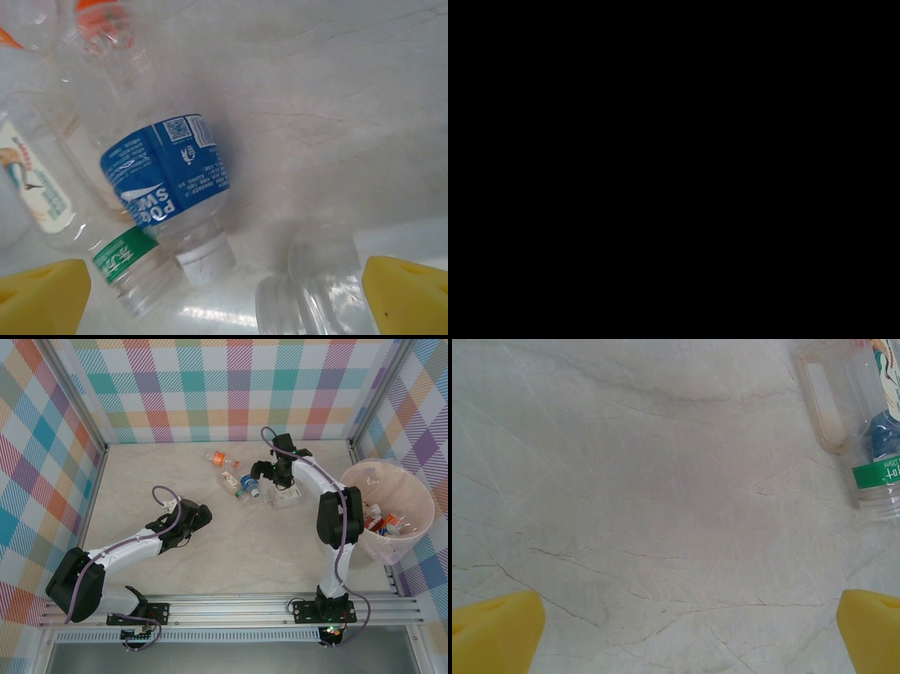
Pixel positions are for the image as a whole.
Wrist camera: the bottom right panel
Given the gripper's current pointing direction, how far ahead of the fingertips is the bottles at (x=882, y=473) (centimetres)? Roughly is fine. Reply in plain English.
The forward distance from the fingertips along the approach axis to the bottles at (x=882, y=473) is 14 cm.

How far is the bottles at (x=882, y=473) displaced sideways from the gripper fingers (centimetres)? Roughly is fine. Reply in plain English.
The lateral move that lines the hand up with the bottles at (x=882, y=473) is 15 cm right.

